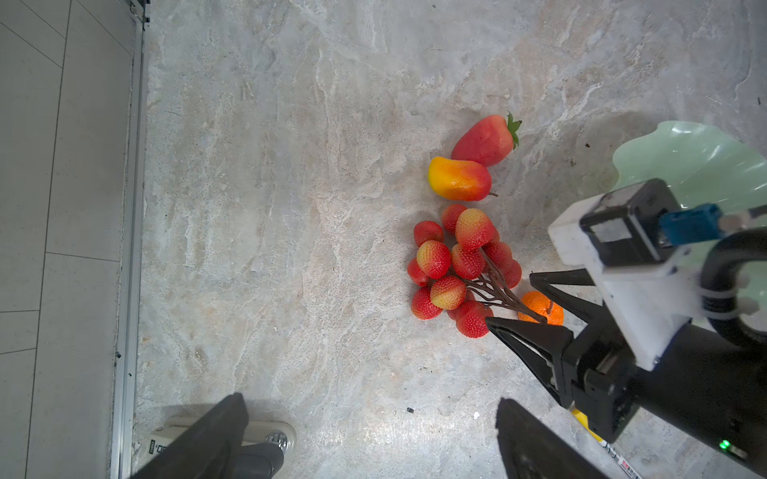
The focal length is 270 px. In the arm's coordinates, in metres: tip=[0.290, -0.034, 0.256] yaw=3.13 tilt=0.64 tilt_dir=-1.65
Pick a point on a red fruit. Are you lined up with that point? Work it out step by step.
Red fruit: pixel (432, 256)
Where the gripper would land if lowered straight down: (360, 326)
Offset right in the image ≈ 0.087 m
Offset up in the image ≈ 0.079 m
Image right, in the arm's axes = (cos(yaw), sin(yaw)) = (cos(3.13), sin(3.13)) = (-1.000, 0.012)
Image up, in the arm's axes = (-sin(yaw), cos(yaw)) = (-0.012, -1.000)
Move = offset right × image right + offset up × image up = 0.087 × (-1.000, 0.012) + 0.079 × (-0.012, -1.000) = (-0.088, -0.078) m
New position = tip + move = (0.290, -0.034) + (-0.088, -0.078) = (0.202, -0.112) m
Length of the move = √((-0.088)² + (-0.078)²) = 0.118 m
Lined up (within 0.02 m)? 0.118 ≥ 0.02, so no
